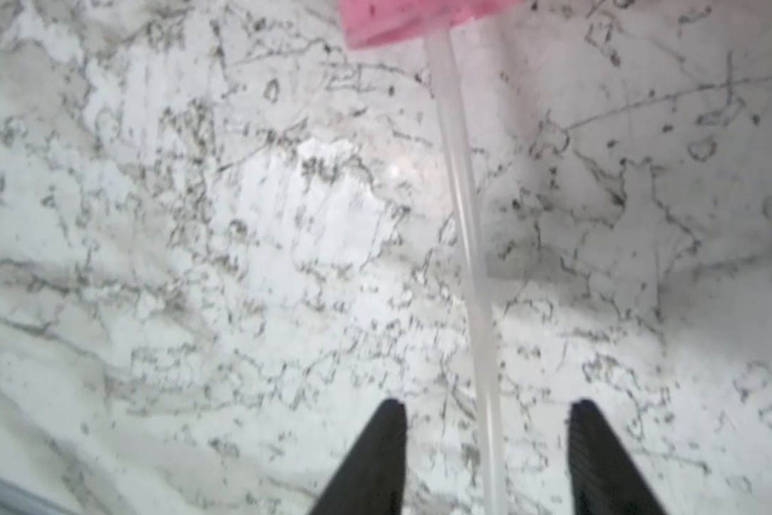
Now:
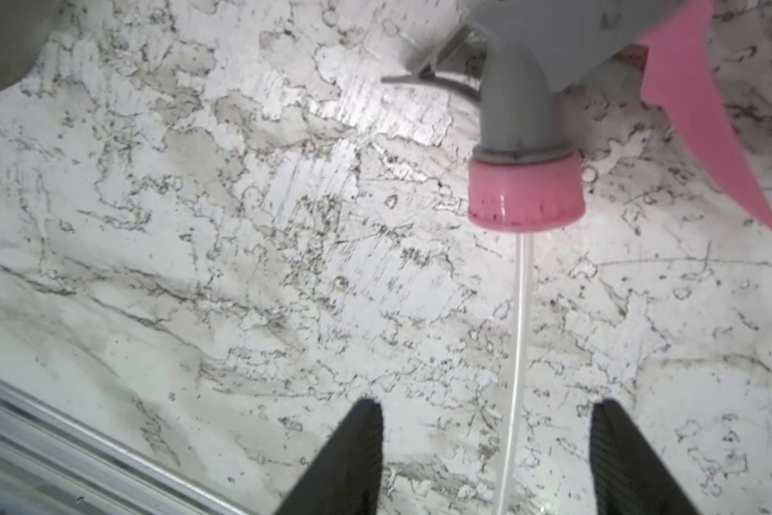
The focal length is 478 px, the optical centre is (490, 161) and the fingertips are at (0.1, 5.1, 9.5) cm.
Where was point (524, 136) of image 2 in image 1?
out of view
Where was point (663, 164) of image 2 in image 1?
out of view
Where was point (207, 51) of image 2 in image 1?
out of view
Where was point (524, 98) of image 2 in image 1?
out of view
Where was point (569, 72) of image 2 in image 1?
out of view
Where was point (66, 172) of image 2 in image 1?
out of view
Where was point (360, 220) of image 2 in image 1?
[240, 128]
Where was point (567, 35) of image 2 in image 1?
out of view
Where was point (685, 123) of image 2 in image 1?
out of view
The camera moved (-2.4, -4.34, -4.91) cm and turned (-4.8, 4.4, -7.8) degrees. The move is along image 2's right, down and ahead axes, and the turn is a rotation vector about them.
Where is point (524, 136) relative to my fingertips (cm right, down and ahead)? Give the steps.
In image 1: out of view, so can't triangulate
Estimated depth ≈ 11.5 cm
Right of the camera = (x - centre x) * depth / focal length = (524 - 490) * 11.5 / 478 = 0.8 cm
Down from the camera = (y - centre y) * depth / focal length = (136 - 161) * 11.5 / 478 = -0.6 cm
From the fingertips = (right, down, depth) - fingertips = (0.8, -0.6, 11.5) - (0.1, 5.1, 9.5) = (0.7, -5.7, 2.0) cm
Between the fingers? no
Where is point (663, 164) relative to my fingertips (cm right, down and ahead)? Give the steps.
In image 1: out of view, so can't triangulate
Estimated depth ≈ 13.5 cm
Right of the camera = (x - centre x) * depth / focal length = (663 - 490) * 13.5 / 478 = 4.9 cm
Down from the camera = (y - centre y) * depth / focal length = (164 - 161) * 13.5 / 478 = 0.1 cm
From the fingertips = (right, down, depth) - fingertips = (4.9, 0.1, 13.5) - (0.1, 5.1, 9.5) = (4.8, -5.0, 4.0) cm
Between the fingers? no
